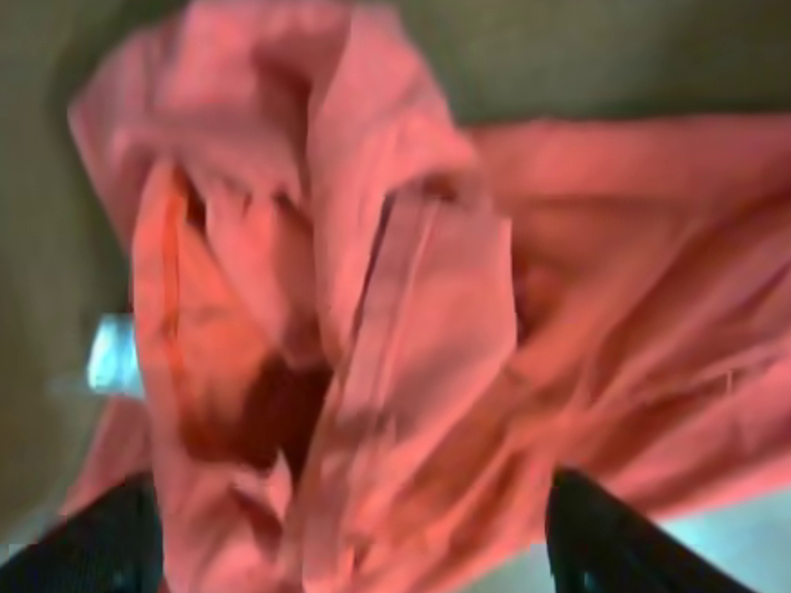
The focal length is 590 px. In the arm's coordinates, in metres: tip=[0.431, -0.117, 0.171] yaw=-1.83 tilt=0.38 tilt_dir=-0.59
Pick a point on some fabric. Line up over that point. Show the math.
Fabric: at (455, 308)
Going straight down, the gripper lands at: (308, 331)
Gap right in the picture ≈ 0.060 m
Gap up in the picture ≈ 0.013 m
Picture right, in the arm's axes = (cos(yaw), sin(yaw)) = (cos(-1.83), sin(-1.83)) = (-0.256, -0.967)
Picture up, in the arm's axes = (-sin(yaw), cos(yaw)) = (0.967, -0.256)
Move = gap right × picture right + gap up × picture up = 0.060 × (-0.256, -0.967) + 0.013 × (0.967, -0.256) = (-0.003, -0.061) m
Goal = tip + move = (0.431, -0.117) + (-0.003, -0.061) = (0.428, -0.178) m
Length of the move = √((-0.003)² + (-0.061)²) = 0.061 m
Lined up to begin with (within 0.02 m)? 0.061 ≥ 0.02, so no
